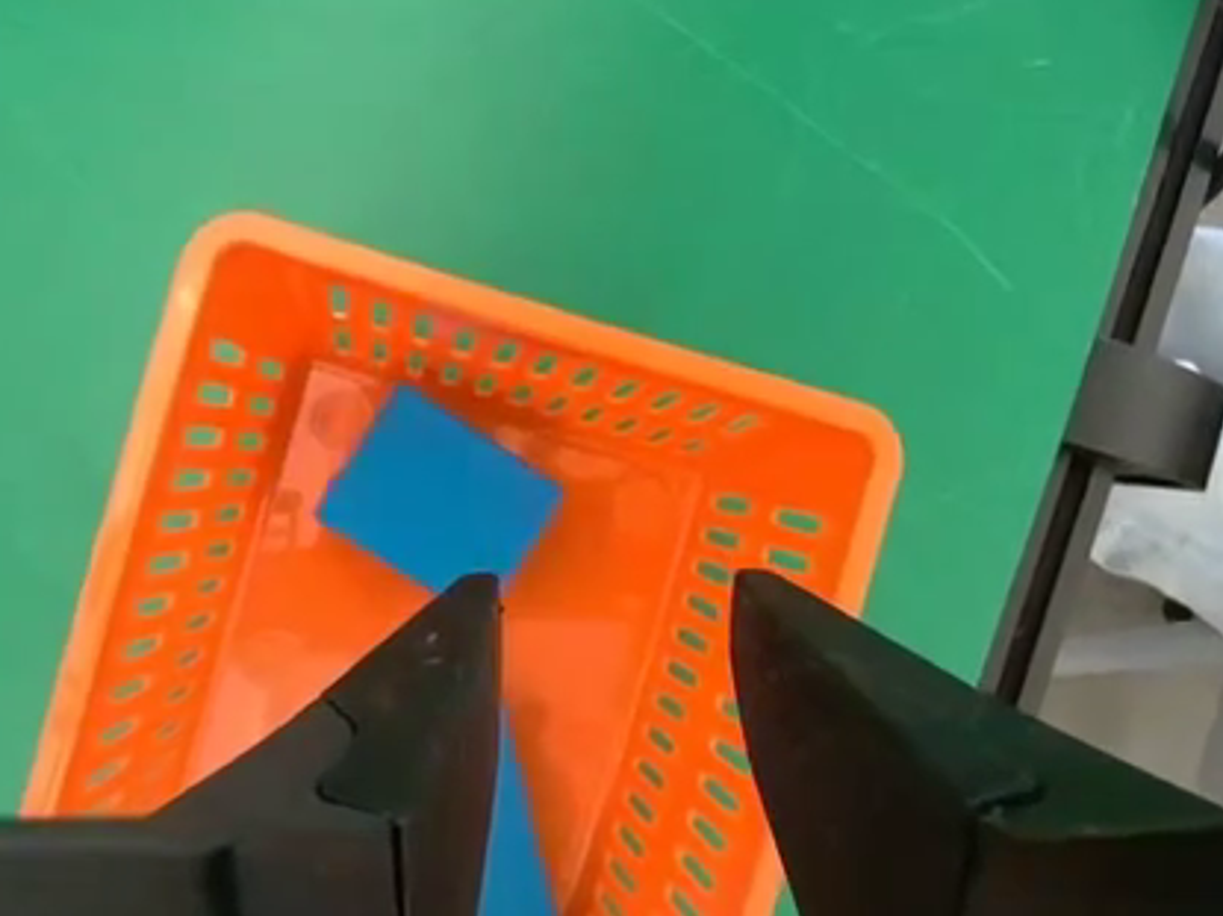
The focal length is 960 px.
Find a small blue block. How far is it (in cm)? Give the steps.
Pixel: (434, 502)
Edges: (357, 449), (523, 555)
Span in pixels = sqrt((523 - 357)^2 + (555 - 449)^2) = 197 px
Actual span: about 3.7 cm
Depth = focal length * actual span / span in pixels = 960 * 3.7 / 197 = 18.0 cm
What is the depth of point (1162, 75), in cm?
22.7
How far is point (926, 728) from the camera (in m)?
0.067
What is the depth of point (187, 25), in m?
0.196
